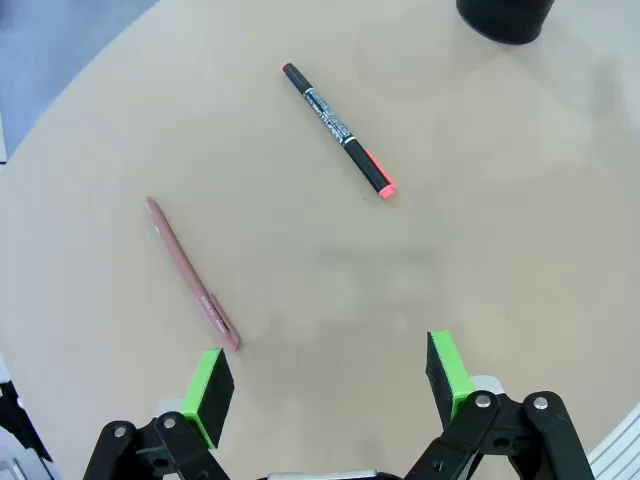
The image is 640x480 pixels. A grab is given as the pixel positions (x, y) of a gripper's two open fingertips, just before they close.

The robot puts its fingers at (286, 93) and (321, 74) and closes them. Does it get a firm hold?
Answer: No

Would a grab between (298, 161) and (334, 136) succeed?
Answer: No

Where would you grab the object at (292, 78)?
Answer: [[322, 144], [358, 121]]

